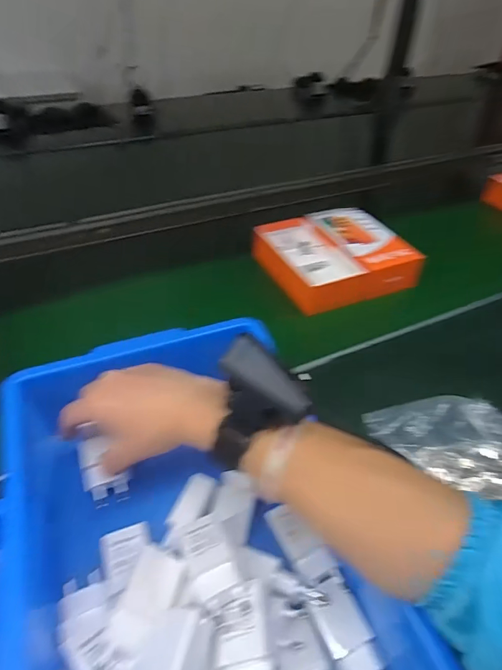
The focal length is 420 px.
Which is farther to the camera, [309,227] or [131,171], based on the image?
[131,171]

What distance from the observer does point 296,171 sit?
4.585ft

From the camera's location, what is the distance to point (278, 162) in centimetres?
122.8

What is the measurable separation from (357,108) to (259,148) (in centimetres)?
52.4

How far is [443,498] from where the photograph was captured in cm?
26.3

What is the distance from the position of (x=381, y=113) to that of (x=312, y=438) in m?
1.484

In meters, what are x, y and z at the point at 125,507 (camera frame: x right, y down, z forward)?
(-0.121, 0.166, 0.413)

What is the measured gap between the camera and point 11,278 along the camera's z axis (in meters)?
0.955

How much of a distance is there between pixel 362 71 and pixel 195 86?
644 millimetres

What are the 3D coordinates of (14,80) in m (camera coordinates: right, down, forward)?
(-0.629, -0.679, 1.122)

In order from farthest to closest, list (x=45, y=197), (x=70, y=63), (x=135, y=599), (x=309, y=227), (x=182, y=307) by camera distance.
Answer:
(x=45, y=197)
(x=70, y=63)
(x=309, y=227)
(x=182, y=307)
(x=135, y=599)

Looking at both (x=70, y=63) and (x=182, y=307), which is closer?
(x=182, y=307)

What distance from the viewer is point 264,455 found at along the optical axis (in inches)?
11.54

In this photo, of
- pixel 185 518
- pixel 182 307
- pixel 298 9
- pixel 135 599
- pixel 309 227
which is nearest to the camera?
pixel 135 599

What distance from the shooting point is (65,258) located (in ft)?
3.314

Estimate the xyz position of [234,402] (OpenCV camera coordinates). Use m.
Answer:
(-0.011, 0.046, 0.293)

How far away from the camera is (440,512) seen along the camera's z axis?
0.252 metres

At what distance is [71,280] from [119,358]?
2.352 feet

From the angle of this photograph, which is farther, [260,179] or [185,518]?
[260,179]

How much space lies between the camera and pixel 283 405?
10.91 inches

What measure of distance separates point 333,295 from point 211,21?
36.15 inches

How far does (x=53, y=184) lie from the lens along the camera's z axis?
1.447 m

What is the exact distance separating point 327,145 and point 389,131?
0.253m
